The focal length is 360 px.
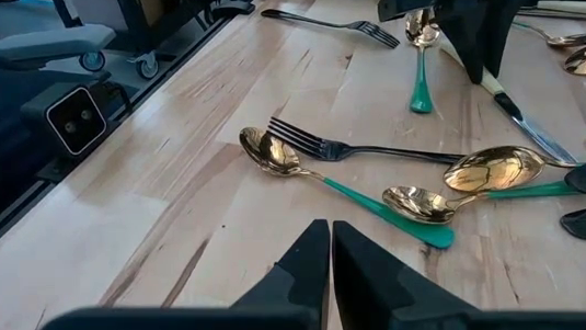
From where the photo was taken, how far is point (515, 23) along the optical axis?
0.459 m

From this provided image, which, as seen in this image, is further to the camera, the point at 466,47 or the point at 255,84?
the point at 255,84

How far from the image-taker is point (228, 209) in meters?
0.254

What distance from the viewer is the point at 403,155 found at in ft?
0.941

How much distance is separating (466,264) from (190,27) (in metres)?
2.286

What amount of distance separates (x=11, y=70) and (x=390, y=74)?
638 millimetres

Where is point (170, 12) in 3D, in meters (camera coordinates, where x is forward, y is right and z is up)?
(1.993, -0.675, 0.838)

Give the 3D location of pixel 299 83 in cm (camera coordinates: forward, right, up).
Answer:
(37.6, 0.7, 8.4)

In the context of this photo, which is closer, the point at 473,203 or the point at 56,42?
the point at 473,203

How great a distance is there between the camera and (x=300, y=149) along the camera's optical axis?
29.3 cm

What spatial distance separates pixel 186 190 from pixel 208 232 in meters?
0.047

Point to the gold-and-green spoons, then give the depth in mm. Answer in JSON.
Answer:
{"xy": [332, 182], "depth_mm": 262}

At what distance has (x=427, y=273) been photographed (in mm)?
210

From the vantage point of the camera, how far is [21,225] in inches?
9.97

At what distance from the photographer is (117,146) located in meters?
0.313

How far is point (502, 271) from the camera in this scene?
0.684 feet

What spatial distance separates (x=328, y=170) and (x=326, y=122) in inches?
2.48

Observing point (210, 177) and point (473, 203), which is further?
point (210, 177)
